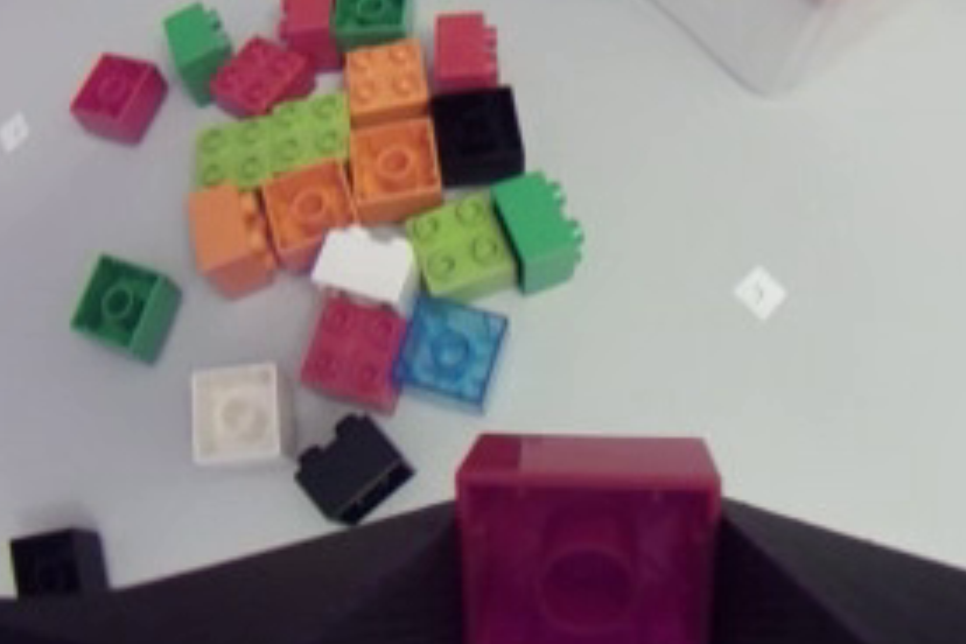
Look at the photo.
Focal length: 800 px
### The small white brick at column 246, row 414 is how far from the camera?
A. 15 centimeters B. 25 centimeters
B

### How wide should I open the fingers to get around the green brick at column 463, row 253?
A. 5 centimeters B. 14 centimeters C. 3 centimeters D. 8 centimeters
C

